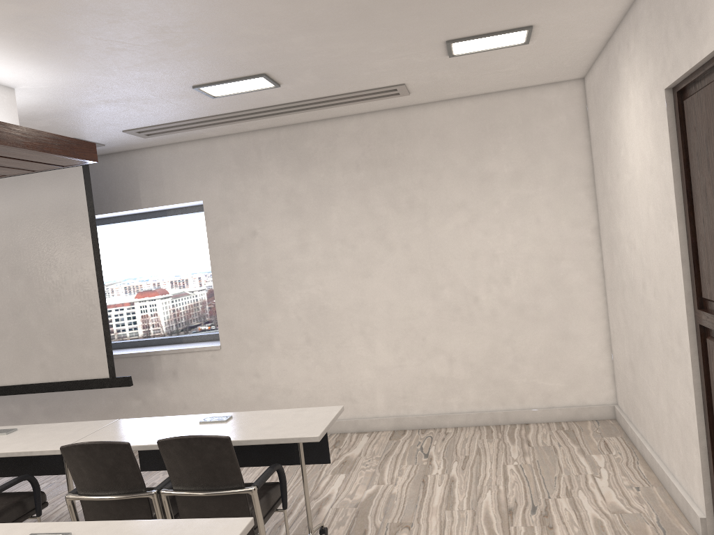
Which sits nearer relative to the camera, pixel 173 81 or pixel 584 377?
pixel 173 81

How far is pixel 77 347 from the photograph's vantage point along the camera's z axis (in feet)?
18.5

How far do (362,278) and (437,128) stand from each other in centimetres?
152

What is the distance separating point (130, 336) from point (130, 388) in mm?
665

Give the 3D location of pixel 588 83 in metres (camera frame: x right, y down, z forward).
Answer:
(1.90, -1.51, 5.07)

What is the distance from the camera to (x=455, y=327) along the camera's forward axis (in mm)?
5576

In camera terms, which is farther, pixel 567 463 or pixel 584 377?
pixel 584 377

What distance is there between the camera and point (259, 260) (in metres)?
5.91

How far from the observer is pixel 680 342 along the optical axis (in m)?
3.33

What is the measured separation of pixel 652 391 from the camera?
4058 millimetres

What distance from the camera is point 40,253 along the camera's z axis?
5661mm

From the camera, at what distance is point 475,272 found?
18.1ft

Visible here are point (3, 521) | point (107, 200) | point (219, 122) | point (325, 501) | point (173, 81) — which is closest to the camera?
point (3, 521)

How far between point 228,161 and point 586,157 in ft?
10.7

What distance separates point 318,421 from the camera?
3433mm

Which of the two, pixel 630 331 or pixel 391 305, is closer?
pixel 630 331

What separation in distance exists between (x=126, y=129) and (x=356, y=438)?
3.36m

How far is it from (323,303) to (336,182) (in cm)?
113

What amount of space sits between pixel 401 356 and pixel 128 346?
9.92ft

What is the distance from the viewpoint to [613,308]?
5.03 meters

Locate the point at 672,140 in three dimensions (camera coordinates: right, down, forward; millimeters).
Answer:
(1604, -648, 3143)

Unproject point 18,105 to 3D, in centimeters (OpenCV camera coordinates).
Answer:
(-228, -109, 416)

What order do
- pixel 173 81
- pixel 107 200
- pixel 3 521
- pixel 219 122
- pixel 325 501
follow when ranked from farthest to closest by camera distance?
pixel 107 200, pixel 219 122, pixel 325 501, pixel 173 81, pixel 3 521
